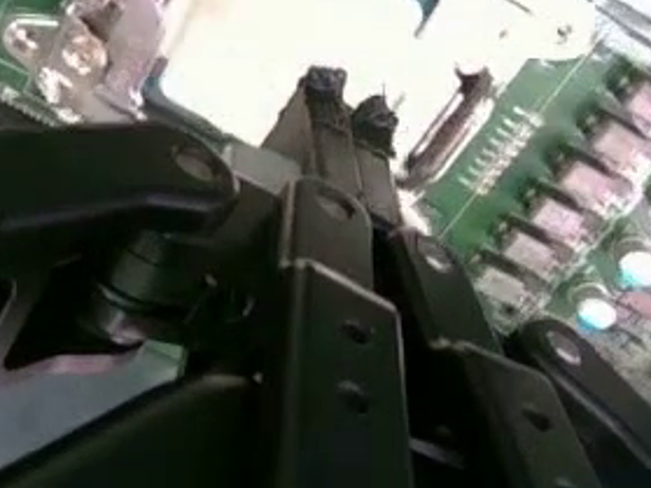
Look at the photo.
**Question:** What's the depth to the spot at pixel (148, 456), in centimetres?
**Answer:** 7.5 centimetres

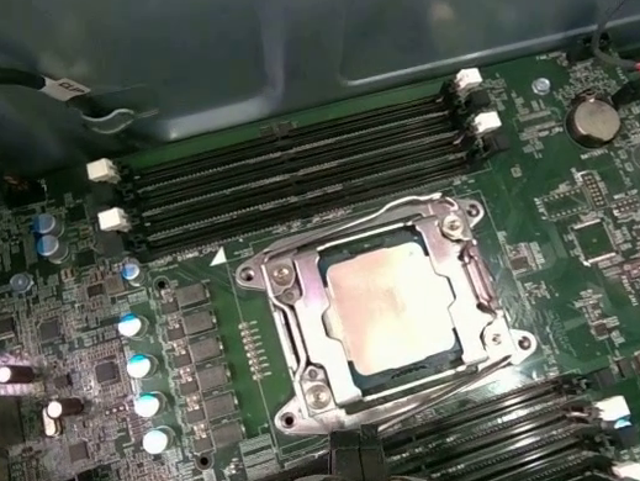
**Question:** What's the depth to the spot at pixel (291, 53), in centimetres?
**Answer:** 17.9 centimetres

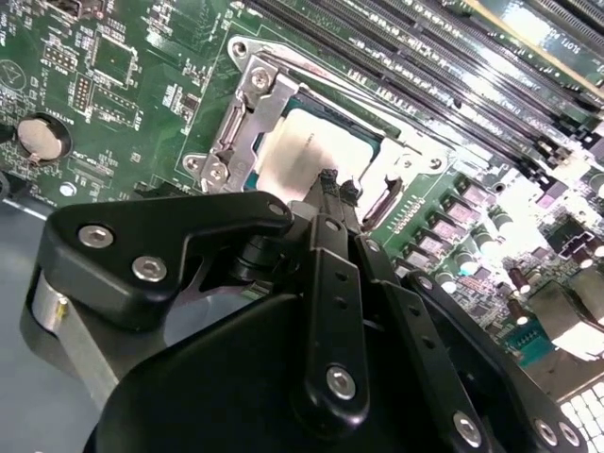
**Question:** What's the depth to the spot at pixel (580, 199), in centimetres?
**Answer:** 16.5 centimetres

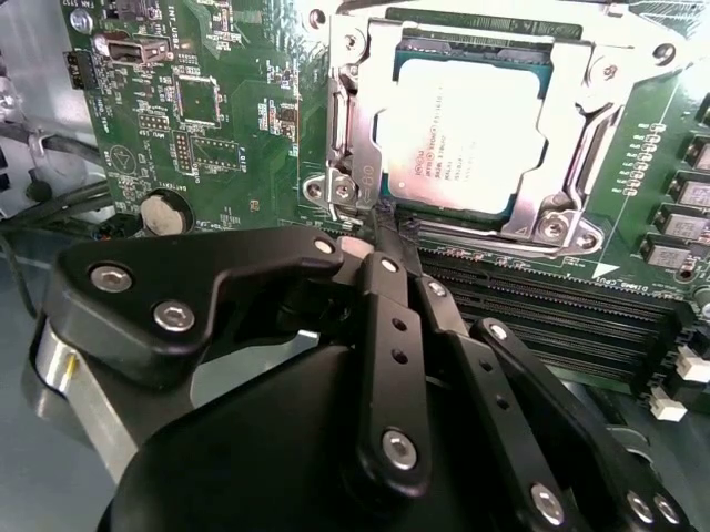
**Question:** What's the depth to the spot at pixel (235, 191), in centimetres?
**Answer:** 17.2 centimetres

